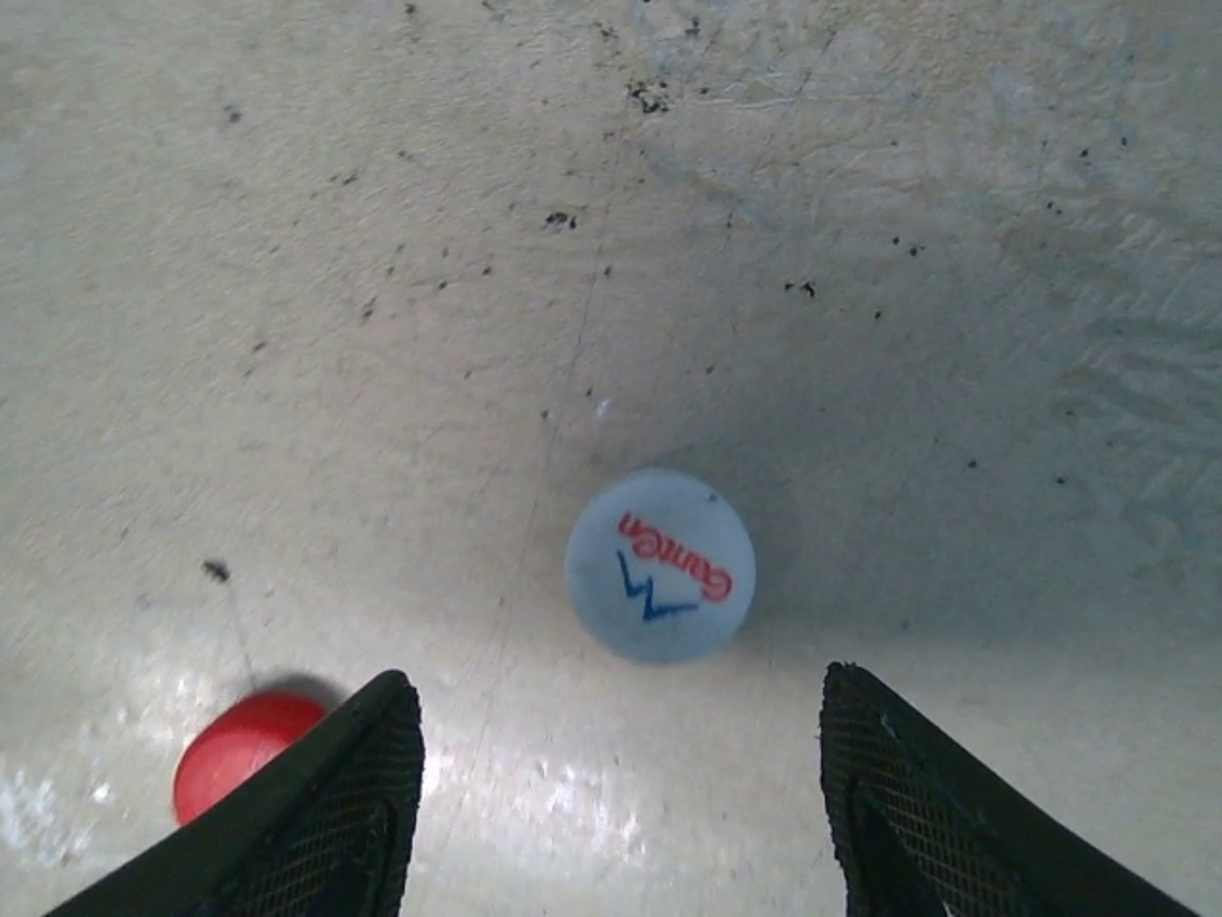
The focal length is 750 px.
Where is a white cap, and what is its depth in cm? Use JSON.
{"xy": [659, 558], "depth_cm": 12.2}
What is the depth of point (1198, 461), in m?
0.13
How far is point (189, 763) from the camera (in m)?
0.13
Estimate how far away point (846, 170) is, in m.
0.13
